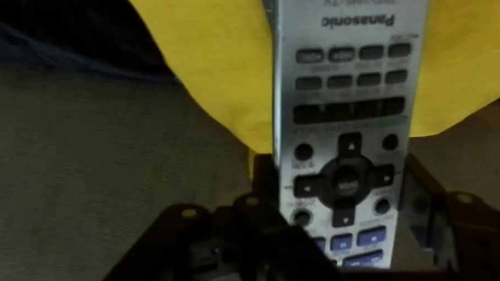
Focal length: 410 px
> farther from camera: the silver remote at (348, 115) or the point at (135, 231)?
point at (135, 231)
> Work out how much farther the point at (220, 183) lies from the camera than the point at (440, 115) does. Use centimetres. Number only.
14.5
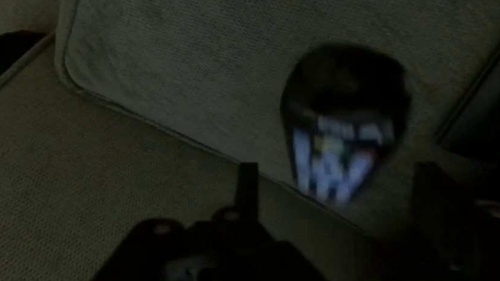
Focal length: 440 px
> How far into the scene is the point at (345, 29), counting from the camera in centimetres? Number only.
32.0
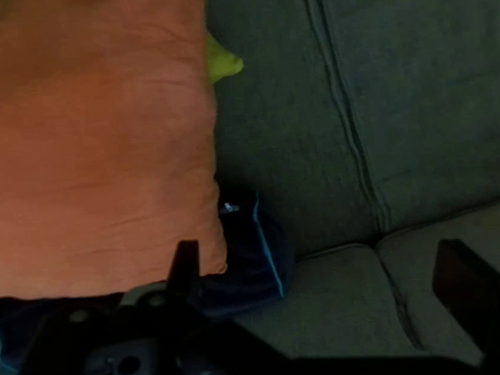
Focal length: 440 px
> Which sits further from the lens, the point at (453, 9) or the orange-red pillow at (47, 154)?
point at (453, 9)
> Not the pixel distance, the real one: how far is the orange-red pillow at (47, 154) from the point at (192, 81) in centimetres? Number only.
14.0
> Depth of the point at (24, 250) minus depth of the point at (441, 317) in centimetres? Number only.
-14.9
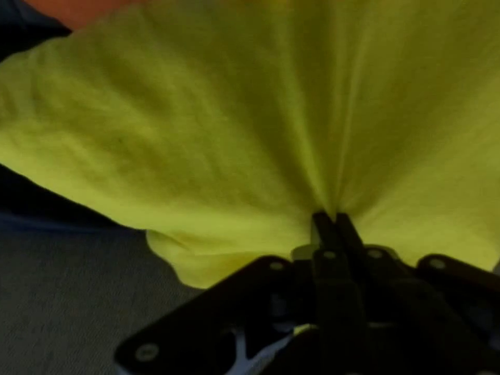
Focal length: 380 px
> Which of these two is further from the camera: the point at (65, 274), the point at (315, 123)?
point at (65, 274)
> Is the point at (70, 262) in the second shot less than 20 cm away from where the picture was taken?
no
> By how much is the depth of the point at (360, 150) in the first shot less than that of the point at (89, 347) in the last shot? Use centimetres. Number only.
24.3
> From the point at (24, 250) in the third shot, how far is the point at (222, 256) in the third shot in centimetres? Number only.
22.8
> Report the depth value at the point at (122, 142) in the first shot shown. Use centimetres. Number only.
52.9
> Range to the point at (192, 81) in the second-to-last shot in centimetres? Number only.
38.8
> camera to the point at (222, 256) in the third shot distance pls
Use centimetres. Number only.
55.9
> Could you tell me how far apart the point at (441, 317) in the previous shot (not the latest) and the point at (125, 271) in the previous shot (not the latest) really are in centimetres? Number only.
41.1
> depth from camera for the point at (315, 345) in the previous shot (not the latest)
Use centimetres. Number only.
59.1
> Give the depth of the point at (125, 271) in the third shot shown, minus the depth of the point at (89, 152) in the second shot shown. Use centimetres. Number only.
9.6
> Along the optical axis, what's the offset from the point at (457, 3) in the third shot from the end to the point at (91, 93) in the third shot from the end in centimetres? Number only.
10.3
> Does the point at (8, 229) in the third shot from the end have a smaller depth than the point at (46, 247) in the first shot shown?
yes
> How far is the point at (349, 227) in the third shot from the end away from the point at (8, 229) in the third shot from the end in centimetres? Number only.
31.7
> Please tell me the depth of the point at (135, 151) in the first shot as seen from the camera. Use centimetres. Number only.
52.6
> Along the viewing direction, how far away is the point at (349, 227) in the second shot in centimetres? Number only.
47.2
